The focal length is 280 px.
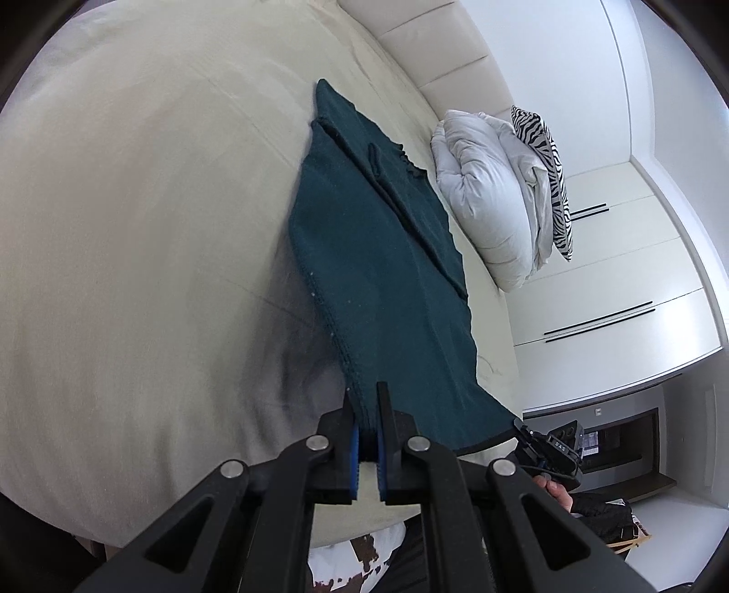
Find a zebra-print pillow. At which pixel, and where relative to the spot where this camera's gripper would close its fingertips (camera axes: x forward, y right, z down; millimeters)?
(547, 160), offset (512, 578, -527)

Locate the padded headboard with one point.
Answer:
[433,50]

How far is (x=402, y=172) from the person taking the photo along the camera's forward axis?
45.3 cm

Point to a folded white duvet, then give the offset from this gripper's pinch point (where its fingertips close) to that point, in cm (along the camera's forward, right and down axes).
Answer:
(492, 192), offset (55.7, 36.9, -39.1)

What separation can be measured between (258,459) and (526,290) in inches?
89.00

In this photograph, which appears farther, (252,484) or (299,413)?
(299,413)

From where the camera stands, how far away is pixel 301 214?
0.212m

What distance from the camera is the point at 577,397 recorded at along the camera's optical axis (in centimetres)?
149.4

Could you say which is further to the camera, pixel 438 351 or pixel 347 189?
pixel 438 351

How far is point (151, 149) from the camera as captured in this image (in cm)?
11.1

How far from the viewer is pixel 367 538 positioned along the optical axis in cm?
26.4

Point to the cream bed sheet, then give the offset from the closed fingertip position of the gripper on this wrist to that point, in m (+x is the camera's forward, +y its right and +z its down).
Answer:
[137,228], offset (-0.026, -0.117, -0.080)

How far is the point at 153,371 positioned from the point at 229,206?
4.45 inches

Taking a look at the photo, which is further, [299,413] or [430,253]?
[430,253]

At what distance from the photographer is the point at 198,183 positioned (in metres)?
0.140

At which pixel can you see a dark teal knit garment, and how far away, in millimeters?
[383, 256], 307 millimeters

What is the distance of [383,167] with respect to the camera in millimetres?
369

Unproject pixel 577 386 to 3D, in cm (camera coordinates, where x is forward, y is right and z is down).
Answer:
(151.7, 151.2, 49.3)

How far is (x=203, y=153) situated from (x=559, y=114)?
2560 mm

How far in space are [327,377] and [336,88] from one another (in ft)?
1.495

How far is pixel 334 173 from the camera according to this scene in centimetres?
26.5

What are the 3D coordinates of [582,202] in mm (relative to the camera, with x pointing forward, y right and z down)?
(1782, 1945, -1014)
